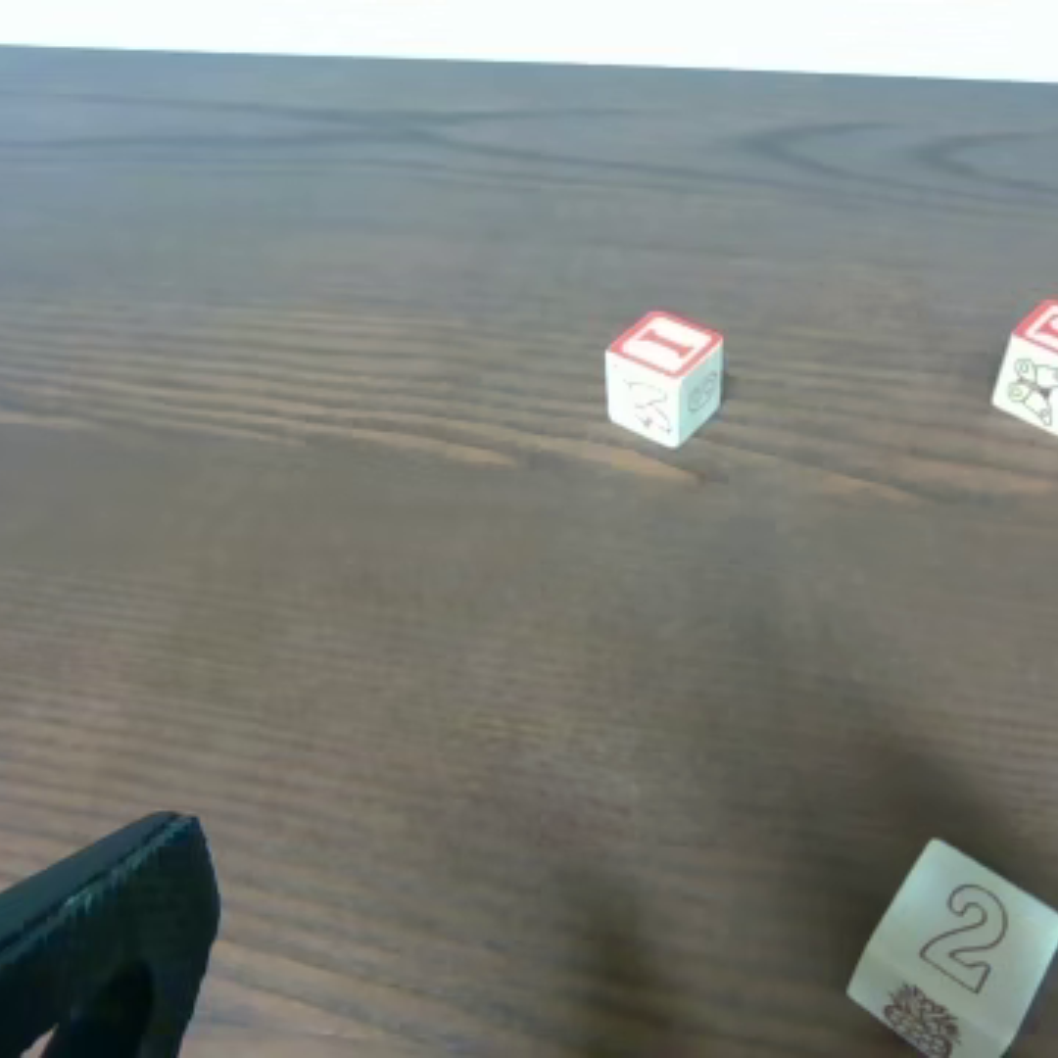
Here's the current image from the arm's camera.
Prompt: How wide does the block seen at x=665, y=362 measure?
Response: I'd estimate 39 millimetres.

